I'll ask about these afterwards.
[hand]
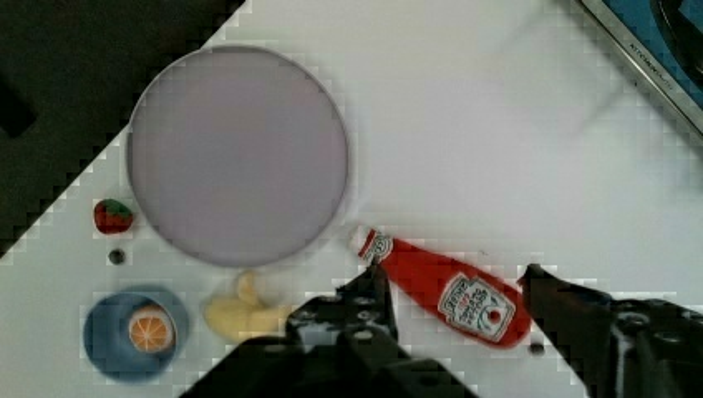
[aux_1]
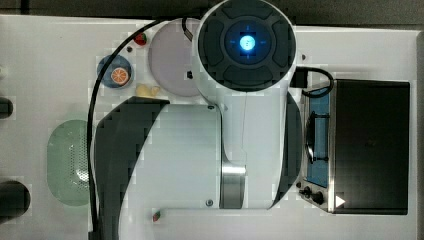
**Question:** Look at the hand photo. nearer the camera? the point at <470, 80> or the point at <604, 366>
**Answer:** point at <604, 366>

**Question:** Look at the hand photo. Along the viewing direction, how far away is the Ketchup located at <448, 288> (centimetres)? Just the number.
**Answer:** 56.1

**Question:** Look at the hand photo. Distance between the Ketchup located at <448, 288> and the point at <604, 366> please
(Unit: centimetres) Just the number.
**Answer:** 43.8

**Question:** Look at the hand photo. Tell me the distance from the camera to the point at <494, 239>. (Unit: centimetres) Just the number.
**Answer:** 59.5

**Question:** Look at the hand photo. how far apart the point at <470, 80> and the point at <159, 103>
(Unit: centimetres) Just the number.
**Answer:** 35.7

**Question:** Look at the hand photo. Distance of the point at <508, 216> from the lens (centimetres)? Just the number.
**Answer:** 59.8

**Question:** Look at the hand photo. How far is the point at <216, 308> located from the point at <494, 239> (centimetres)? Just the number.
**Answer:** 32.7

